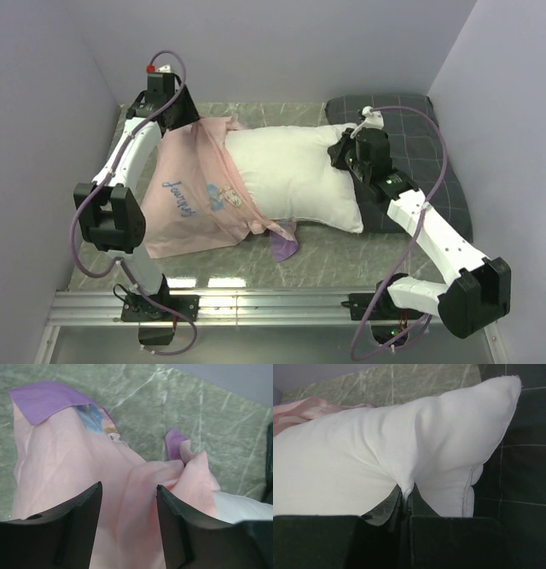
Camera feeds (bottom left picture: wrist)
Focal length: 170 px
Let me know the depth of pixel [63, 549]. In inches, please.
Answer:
2.9 in.
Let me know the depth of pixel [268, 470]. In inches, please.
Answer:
18.8 in.
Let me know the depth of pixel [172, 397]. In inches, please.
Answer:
15.2 in.
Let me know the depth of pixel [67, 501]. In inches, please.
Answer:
4.0 in.
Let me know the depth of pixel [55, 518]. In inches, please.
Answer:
2.8 in.
